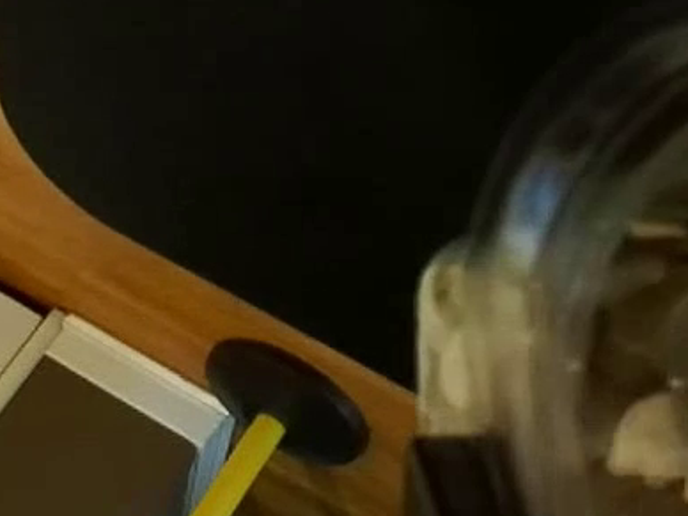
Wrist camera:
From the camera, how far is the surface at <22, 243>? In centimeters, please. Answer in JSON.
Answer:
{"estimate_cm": 423}
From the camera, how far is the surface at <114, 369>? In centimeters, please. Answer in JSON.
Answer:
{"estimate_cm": 457}
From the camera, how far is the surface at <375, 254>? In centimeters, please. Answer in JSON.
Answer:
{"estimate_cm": 64}
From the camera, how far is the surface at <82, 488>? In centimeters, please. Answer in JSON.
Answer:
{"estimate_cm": 433}
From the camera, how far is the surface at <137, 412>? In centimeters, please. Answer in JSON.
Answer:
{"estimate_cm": 453}
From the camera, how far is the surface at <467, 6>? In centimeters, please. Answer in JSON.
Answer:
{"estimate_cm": 49}
